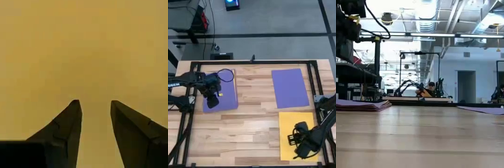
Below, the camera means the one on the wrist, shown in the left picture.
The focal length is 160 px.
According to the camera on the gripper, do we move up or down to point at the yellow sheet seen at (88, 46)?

up

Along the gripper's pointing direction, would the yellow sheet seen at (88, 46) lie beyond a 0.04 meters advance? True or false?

true

